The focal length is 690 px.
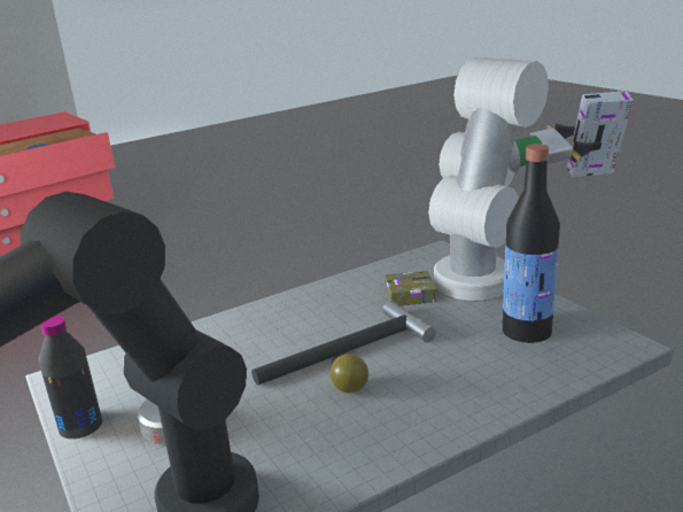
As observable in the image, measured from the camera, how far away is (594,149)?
4.687 feet

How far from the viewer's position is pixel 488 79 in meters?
1.14

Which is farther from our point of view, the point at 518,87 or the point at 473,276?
the point at 473,276

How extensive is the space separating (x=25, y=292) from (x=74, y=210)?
0.08m

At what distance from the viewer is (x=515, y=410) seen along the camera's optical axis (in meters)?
0.94

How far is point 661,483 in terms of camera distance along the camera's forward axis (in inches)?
68.66

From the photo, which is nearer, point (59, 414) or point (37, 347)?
point (59, 414)

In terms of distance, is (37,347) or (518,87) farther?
(37,347)

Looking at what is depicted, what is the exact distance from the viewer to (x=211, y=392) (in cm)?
69.6

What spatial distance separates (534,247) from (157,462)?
0.60 metres

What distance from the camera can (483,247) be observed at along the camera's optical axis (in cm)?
120.2

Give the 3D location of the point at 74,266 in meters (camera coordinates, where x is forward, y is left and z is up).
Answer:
(0.547, 0.216, -0.009)

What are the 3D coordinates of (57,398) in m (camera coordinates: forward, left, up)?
(0.899, 0.377, -0.190)

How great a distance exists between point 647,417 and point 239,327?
4.415ft

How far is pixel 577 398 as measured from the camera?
96.0cm

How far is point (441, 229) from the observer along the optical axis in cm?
122.5

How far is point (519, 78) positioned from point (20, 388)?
76.05 inches
